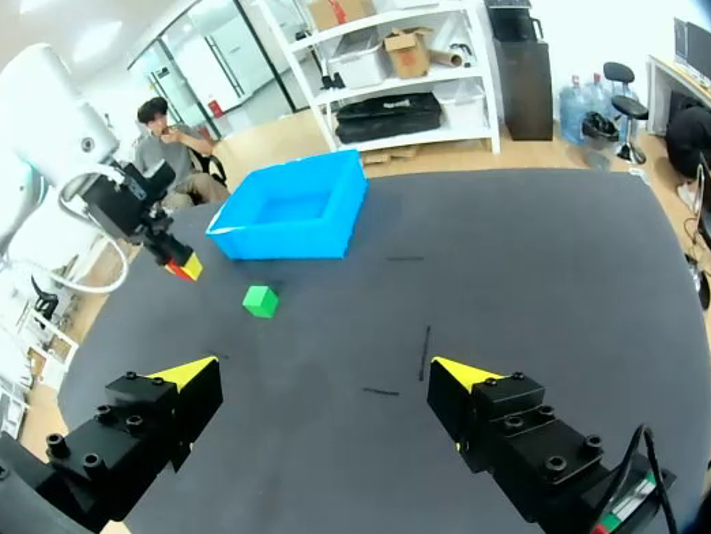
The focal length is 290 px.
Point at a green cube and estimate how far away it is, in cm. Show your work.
Location: (260, 300)
Opposite edges: (243, 302), (277, 302)
Size in the image = 277 - 243 = 34 px
Real size ≈ 4.5 cm
Distance = focal length × real size / size in the image = 290 × 4.5 / 34 = 38.4 cm
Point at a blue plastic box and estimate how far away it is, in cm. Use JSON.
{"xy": [293, 210], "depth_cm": 50.1}
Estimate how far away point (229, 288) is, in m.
0.438
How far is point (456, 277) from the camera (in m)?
0.300
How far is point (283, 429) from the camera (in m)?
0.257
